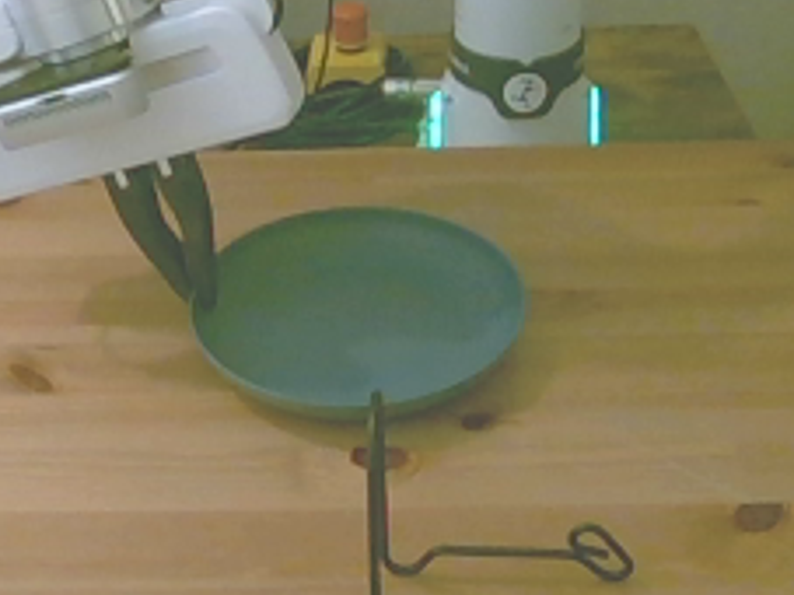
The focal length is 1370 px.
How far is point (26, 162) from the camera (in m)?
0.773
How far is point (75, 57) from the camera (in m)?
0.730
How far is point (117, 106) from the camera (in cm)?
74.5
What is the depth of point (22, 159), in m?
0.773
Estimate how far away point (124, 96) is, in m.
0.741
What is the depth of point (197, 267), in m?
0.790
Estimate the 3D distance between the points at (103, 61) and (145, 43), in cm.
2.4
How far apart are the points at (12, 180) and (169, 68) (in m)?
0.122
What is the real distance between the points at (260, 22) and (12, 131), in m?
0.158
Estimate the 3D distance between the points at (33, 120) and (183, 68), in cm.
9.6
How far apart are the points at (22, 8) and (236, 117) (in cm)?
12.4
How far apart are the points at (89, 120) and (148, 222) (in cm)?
6.9
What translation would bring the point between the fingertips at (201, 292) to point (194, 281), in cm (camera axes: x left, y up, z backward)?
0.3, 0.7, 1.6
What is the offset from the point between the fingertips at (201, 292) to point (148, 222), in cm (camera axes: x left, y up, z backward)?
2.8, 4.1, 2.8
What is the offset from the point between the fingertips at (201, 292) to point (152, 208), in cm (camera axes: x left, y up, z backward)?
2.5, 4.9, 3.1
